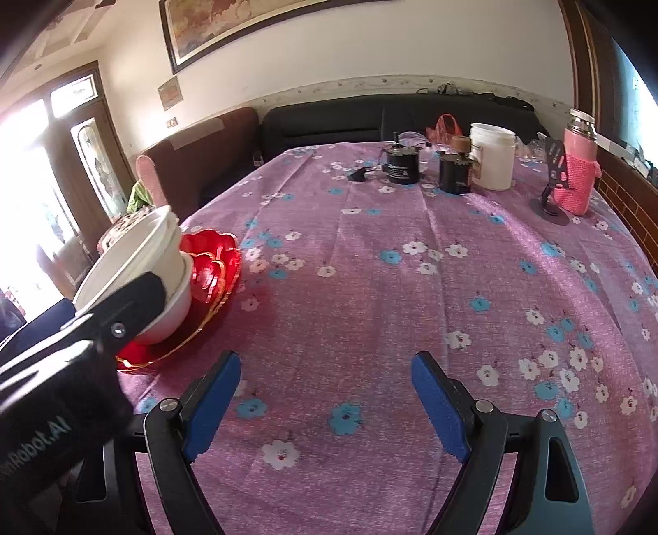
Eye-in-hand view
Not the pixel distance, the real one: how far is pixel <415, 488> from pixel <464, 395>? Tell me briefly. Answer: From pixel <415, 488> to pixel <464, 395> it is 9.1 cm.
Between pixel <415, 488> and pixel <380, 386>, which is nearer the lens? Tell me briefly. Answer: Of pixel <380, 386> and pixel <415, 488>, the shallower in depth is pixel <415, 488>.
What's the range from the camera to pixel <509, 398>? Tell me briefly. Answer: From the viewpoint of this photo, pixel <509, 398> is 13.2 cm away.
